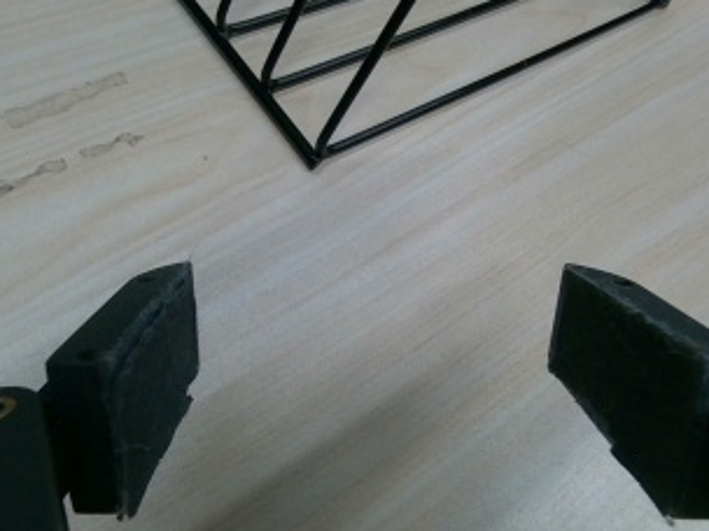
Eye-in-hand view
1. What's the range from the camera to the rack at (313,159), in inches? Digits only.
6.3
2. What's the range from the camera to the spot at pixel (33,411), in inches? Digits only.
2.3
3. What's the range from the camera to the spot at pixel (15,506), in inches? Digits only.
1.8
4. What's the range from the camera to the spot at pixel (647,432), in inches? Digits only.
2.9
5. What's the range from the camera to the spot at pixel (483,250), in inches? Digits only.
6.2
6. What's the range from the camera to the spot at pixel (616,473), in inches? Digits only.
5.2
